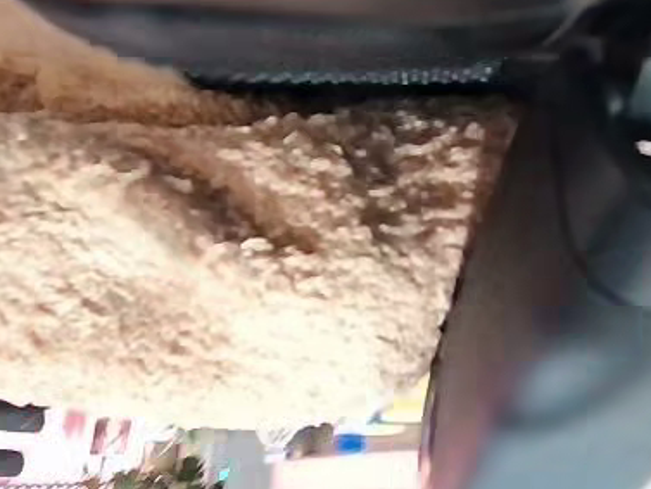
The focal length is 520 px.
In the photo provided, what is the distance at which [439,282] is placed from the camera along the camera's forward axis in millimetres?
75

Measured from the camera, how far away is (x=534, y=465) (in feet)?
0.23

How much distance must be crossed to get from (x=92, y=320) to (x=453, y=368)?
6.1 centimetres

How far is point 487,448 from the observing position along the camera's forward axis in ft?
0.23

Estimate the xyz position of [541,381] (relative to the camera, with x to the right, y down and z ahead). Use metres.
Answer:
(0.027, 0.017, 0.061)

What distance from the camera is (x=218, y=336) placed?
8.3 cm

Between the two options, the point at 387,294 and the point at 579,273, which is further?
the point at 387,294

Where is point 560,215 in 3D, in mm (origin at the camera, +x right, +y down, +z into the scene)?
(26, -3, 56)

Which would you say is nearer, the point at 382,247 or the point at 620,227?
the point at 620,227

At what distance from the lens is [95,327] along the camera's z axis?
0.310 ft

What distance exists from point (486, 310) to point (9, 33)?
10.0cm

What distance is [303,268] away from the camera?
2.94 inches

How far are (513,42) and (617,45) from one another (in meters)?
0.01

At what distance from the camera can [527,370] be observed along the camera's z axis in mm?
62

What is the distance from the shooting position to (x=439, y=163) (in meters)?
0.07

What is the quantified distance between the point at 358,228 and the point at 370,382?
0.03 metres
